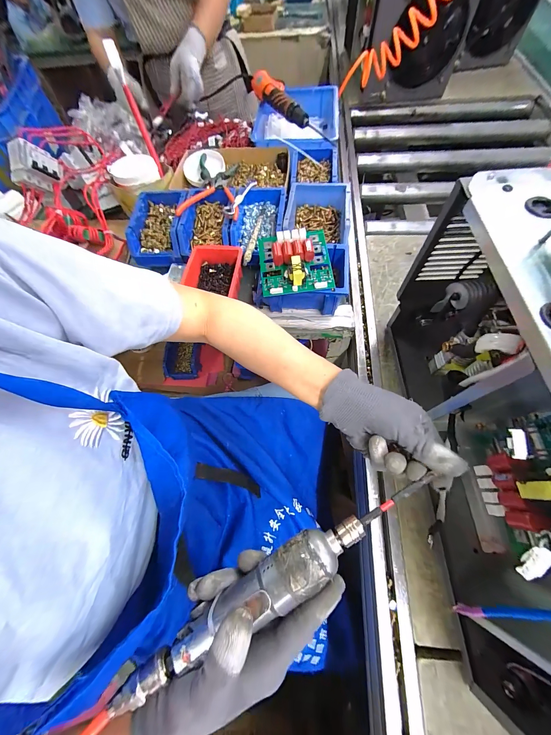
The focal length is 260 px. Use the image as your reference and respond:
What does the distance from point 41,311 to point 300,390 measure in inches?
9.15

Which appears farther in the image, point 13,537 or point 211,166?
point 211,166

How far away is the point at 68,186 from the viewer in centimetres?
60.7

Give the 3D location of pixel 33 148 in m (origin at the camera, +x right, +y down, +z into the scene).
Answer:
(-0.494, -0.445, 0.527)

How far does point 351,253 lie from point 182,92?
2.240 ft

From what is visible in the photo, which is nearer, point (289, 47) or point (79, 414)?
point (79, 414)

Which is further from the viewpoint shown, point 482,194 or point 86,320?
point 482,194

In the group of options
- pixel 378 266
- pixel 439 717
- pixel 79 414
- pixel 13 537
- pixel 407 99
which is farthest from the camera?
pixel 407 99

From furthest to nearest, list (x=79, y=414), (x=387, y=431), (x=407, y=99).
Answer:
(x=407, y=99) → (x=387, y=431) → (x=79, y=414)

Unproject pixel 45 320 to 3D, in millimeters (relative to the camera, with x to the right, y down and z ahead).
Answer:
(-162, -33, 182)

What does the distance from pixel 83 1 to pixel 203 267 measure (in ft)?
3.112

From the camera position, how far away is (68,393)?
0.172 meters

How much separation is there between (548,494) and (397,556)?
0.215 metres

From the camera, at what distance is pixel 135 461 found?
9.73 inches

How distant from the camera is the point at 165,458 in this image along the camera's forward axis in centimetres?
23.1

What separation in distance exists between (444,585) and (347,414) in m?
0.272

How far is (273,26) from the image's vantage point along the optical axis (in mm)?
1118

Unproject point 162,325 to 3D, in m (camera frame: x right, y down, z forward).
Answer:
(-0.117, -0.044, 0.269)

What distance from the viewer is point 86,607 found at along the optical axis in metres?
0.184

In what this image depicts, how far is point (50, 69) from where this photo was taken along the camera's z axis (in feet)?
4.420

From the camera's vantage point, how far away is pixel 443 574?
1.095 ft

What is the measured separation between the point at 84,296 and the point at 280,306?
333 millimetres

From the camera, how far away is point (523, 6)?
30.16 inches
